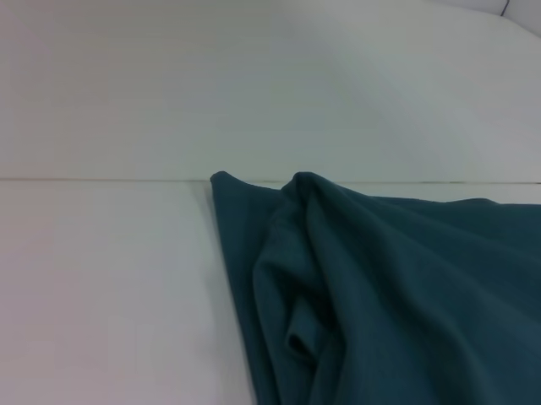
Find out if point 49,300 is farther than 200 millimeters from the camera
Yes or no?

Yes

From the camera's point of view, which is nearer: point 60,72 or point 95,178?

Point 95,178

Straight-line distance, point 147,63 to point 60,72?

85 millimeters

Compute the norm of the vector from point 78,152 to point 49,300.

130 millimeters

